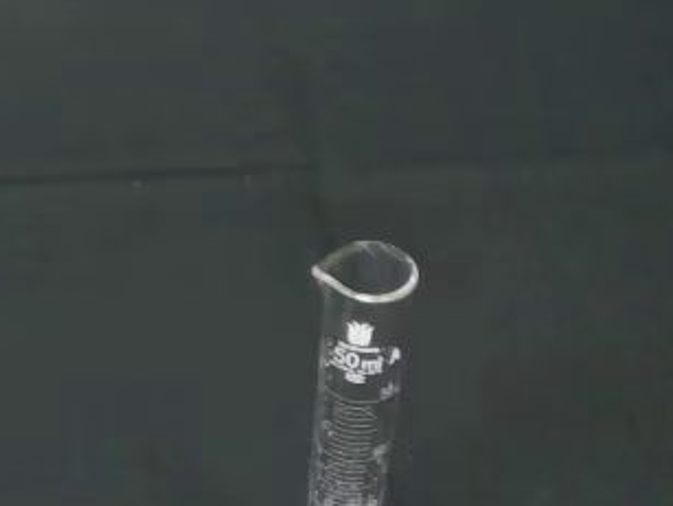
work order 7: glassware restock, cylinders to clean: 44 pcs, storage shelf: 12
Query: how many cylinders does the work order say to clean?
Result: the work order says to clean 44 pcs.
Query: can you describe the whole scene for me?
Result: a clear glass measuring vessel with a pouring lip and white printing stands against a plain, dark greenish-grey background. only its upper part is in view, with the rest cut off at the bottom of the photo. a faint dark line runs across part of the background.
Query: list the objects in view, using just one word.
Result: cylinder
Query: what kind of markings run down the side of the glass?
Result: white graduation lines
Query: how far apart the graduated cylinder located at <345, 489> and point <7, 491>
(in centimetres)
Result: 19.4
